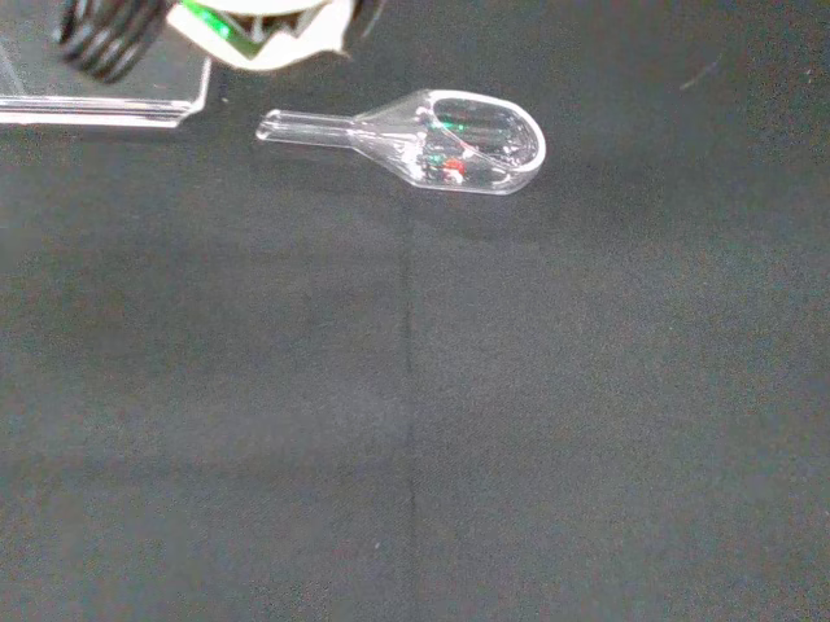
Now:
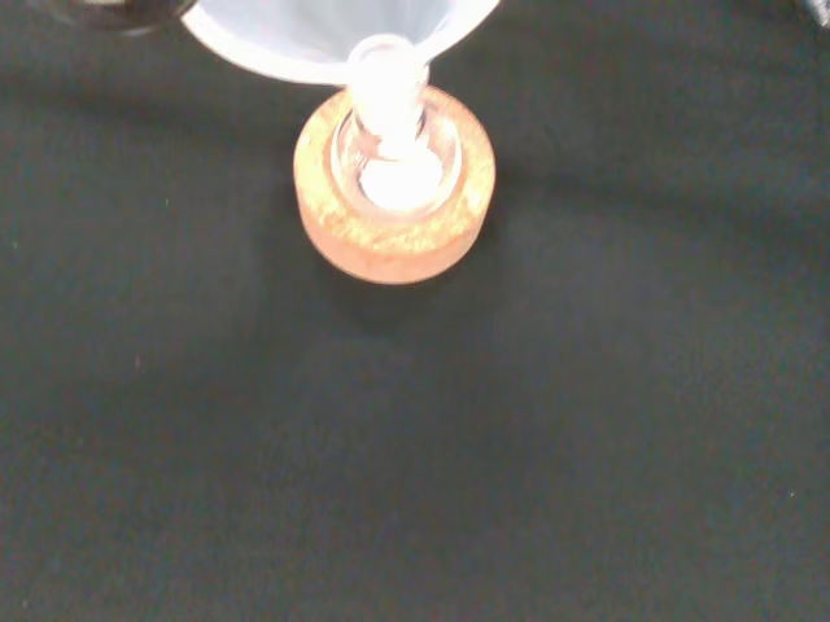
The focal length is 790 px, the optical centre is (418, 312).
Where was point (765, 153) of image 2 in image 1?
[332, 374]
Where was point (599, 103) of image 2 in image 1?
[97, 341]
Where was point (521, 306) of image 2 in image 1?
out of view
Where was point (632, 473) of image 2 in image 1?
out of view
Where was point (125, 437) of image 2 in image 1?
out of view
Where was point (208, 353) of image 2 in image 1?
out of view
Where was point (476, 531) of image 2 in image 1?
out of view
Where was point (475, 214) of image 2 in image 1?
out of view
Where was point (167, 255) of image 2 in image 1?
out of view
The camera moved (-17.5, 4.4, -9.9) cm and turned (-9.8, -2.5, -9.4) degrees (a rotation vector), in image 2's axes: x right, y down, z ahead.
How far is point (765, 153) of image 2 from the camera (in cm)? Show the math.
In image 1: (332, 374)
Lens distortion: small
With the camera's turn undone = (332, 374) rotated by (9.8, 2.5, 9.4) degrees = (369, 227)
Disparity in x = 369 - 765 = -396 px
Pixels from centre = 369 - 418 = -49 px
Depth = (focal length * move right - pixels from centre * move ahead) / disparity = (790 * (-17.5) - (-49) * (-9.9)) / (-396) = (-13825 - 485.1) / (-396) = -14310.1 / (-396) = 36.1 cm
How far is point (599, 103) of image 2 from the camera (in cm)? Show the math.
In image 1: (97, 341)
Lens distortion: small
With the camera's turn undone = (97, 341) rotated by (9.8, 2.5, 9.4) degrees = (143, 156)
Disparity in x = 143 - 599 = -456 px
Pixels from centre = 143 - 418 = -275 px
Depth = (focal length * move right - pixels from centre * move ahead) / disparity = (790 * (-17.5) - (-275) * (-9.9)) / (-456) = (-13825 - 2722.5) / (-456) = -16547.5 / (-456) = 36.3 cm
